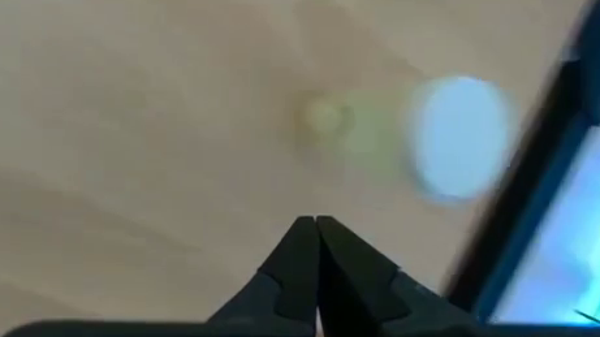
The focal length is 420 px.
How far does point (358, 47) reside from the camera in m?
0.15

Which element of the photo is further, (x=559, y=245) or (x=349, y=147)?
(x=559, y=245)

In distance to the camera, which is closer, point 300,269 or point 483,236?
point 300,269

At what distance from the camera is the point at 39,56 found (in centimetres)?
10.7

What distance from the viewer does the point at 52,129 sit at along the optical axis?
11.1 centimetres

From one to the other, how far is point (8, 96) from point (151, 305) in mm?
103

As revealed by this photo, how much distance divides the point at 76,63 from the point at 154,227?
0.05 m

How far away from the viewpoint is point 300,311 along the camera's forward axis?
0.07 m

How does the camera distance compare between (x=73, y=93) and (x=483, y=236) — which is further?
(x=483, y=236)

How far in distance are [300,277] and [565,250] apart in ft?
0.85

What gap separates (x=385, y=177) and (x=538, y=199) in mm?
130

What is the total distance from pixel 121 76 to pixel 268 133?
0.05m

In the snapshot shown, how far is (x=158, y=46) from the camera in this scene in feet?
0.39

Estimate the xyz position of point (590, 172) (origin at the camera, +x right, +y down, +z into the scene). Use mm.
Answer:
(177, 3, 272)

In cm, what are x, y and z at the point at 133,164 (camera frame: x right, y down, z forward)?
(-4.9, -0.1, 12.2)

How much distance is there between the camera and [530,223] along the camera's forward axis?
245 millimetres

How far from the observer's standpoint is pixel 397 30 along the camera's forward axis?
0.15 metres

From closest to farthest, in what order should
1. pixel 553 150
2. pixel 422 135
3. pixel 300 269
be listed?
pixel 300 269 < pixel 422 135 < pixel 553 150

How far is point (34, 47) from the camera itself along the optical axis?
0.11 metres

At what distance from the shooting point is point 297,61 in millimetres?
139

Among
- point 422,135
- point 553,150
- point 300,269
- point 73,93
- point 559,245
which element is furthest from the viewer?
point 559,245

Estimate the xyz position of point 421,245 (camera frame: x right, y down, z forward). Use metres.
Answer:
(0.048, 0.031, 0.174)

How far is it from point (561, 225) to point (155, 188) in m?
0.25
